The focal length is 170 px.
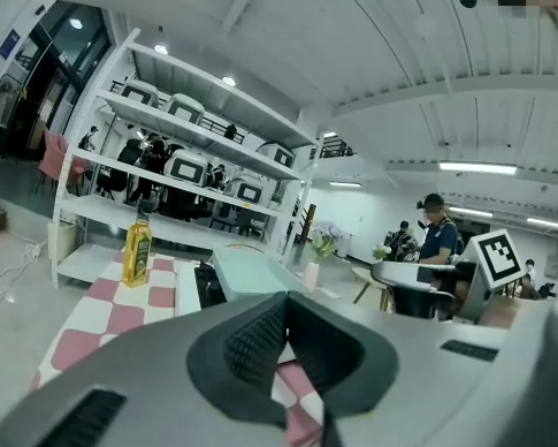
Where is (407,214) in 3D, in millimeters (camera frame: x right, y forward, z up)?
(3409, 3949, 180)

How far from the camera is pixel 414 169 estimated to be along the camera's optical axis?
301.7 centimetres

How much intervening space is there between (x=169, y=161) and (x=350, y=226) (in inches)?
197.90

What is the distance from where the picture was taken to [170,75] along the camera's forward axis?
1.015 meters

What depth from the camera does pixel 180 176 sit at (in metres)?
1.179

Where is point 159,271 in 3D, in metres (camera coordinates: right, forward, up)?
(-0.348, 0.450, -0.144)

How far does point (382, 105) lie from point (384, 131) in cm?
90.5

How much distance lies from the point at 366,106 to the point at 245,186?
6.464 feet

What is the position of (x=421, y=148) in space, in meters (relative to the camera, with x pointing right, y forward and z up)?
(2.600, 2.428, 1.338)

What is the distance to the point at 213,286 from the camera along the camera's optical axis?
1.143ft

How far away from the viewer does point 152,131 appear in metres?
1.324

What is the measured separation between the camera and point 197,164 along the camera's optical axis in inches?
48.64

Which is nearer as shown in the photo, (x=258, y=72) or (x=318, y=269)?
(x=318, y=269)

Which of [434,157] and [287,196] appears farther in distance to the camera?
[434,157]

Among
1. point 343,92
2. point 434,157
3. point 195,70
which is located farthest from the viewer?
point 434,157

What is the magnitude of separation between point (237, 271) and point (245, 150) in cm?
116.4

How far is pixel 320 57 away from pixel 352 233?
4.599 metres

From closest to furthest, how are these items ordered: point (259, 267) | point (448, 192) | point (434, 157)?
point (259, 267) → point (434, 157) → point (448, 192)

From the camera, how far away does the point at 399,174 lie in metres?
3.588

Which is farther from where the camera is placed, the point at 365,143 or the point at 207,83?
the point at 365,143

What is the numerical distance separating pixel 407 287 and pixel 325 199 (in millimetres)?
5638

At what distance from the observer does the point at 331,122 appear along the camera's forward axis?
2.430m

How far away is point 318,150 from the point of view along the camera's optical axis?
5.608 ft
